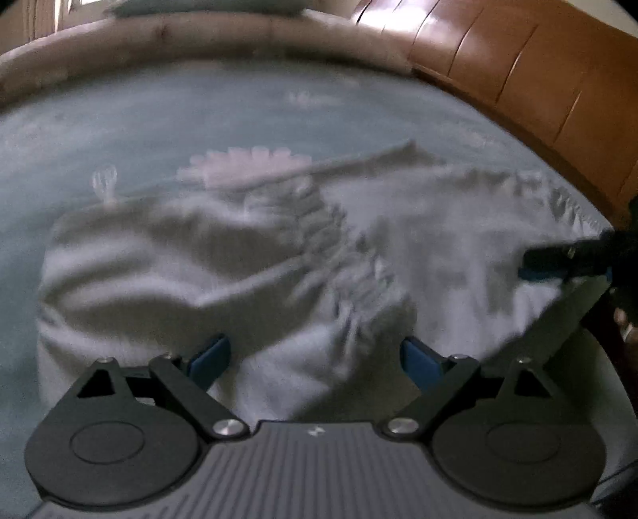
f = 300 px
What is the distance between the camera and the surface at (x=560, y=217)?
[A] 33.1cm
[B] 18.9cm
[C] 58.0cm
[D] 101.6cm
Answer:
A
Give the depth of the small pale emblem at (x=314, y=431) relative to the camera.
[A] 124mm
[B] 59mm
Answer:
B
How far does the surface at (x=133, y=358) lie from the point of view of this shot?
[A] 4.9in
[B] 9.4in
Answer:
A
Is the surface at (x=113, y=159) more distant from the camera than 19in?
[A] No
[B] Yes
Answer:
A
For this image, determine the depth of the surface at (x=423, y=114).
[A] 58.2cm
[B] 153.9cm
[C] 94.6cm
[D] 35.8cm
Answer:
A
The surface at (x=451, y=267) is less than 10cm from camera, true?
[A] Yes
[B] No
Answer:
B
